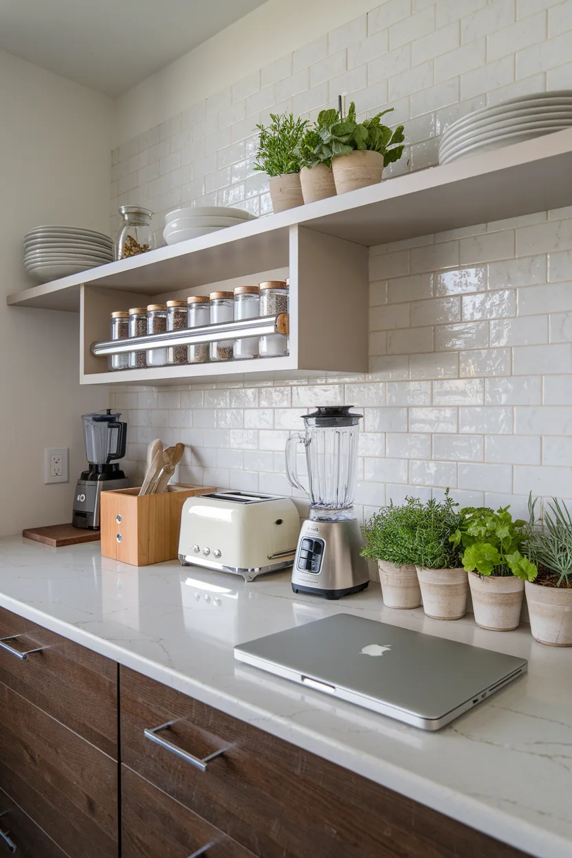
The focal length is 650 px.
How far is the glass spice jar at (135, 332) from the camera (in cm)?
207.4
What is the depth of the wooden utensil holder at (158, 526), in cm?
197.4
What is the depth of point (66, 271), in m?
2.348
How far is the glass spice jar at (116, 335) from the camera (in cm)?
214.6
